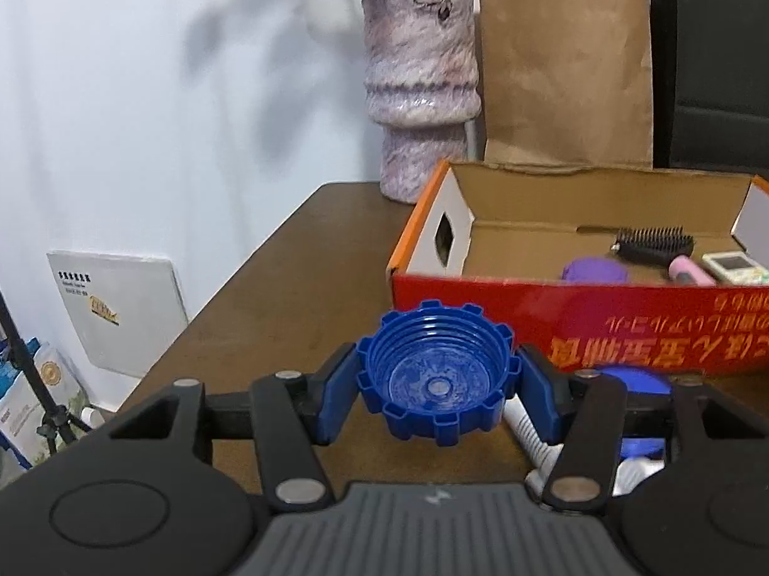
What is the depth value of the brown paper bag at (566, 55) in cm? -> around 49.8 centimeters
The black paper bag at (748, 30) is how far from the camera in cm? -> around 40.9 centimeters
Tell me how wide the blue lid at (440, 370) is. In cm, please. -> around 4.7 centimeters
